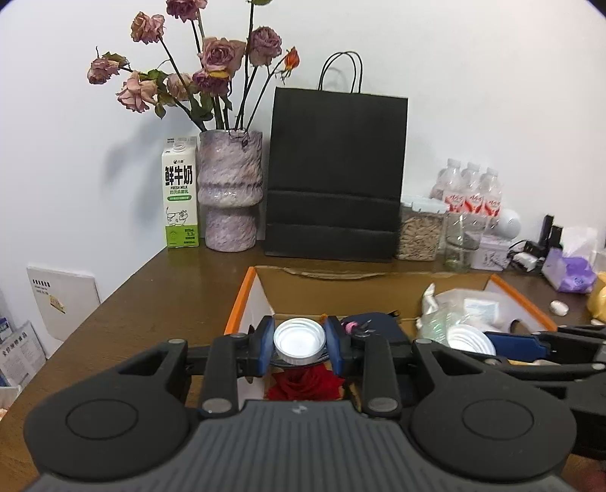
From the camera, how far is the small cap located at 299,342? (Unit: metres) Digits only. 0.133
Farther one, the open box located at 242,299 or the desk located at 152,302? desk
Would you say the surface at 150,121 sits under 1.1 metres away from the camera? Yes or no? yes
